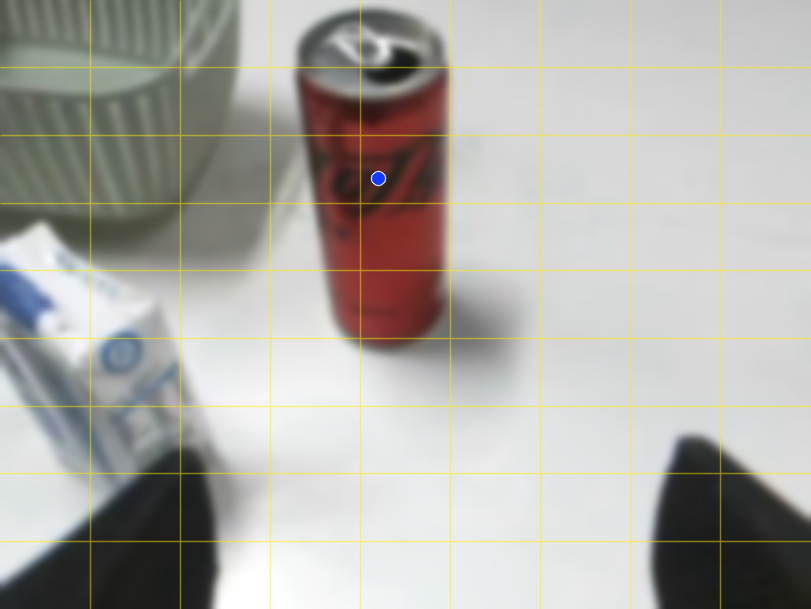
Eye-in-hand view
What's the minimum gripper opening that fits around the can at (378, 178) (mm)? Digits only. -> 52
